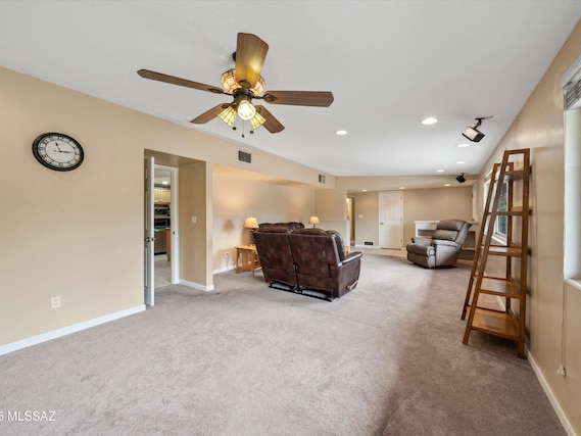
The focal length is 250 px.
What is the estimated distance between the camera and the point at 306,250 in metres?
3.42

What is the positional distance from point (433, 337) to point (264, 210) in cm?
462

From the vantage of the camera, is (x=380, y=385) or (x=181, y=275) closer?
(x=380, y=385)

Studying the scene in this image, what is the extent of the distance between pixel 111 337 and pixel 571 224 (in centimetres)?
368

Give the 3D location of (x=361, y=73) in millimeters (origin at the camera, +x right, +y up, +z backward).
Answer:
(584, 1180, -2008)

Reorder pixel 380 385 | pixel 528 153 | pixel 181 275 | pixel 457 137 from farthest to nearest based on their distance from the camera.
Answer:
1. pixel 181 275
2. pixel 457 137
3. pixel 528 153
4. pixel 380 385

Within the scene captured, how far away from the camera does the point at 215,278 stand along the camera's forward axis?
468 cm

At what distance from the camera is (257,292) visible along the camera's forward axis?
381 cm

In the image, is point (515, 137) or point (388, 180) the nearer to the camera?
point (515, 137)

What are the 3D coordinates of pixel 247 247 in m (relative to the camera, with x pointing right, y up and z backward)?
(-0.86, -0.60, -5.00)

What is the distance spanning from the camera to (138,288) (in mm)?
3042

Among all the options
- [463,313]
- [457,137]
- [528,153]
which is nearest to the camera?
[528,153]

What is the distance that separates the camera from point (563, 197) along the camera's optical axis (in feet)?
4.80

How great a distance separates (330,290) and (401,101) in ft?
8.00

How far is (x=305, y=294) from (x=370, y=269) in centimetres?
231

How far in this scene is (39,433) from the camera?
1.36 metres

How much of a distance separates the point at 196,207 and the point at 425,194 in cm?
720

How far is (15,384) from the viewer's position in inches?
69.4

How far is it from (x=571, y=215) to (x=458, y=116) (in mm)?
1866

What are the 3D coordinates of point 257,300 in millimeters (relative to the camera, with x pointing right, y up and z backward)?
(-452, -1153, -3450)

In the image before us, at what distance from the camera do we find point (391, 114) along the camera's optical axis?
9.31ft

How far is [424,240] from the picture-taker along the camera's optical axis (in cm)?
608

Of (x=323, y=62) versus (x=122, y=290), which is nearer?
(x=323, y=62)
